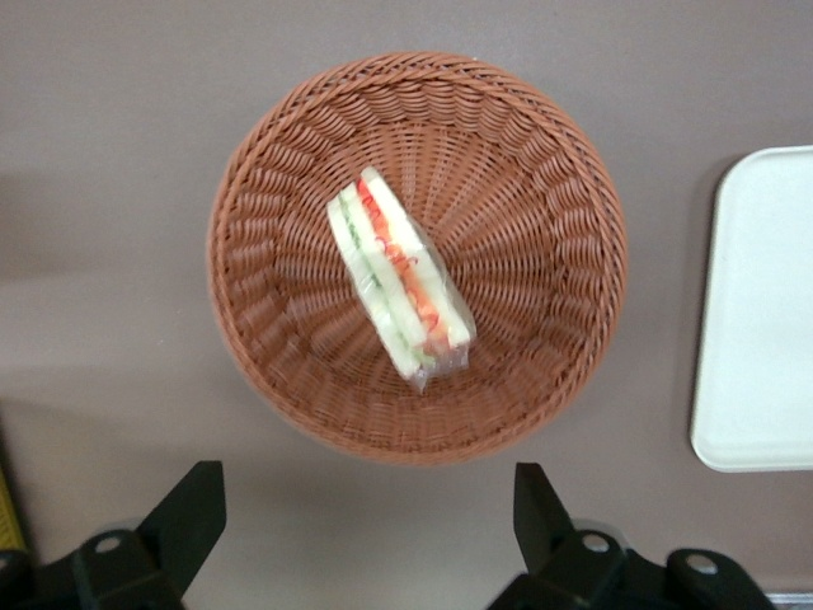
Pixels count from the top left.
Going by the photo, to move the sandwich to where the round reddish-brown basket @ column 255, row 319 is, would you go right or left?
left
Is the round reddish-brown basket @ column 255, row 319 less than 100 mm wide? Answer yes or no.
No
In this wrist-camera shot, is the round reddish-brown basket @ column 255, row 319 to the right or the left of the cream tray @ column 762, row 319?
left
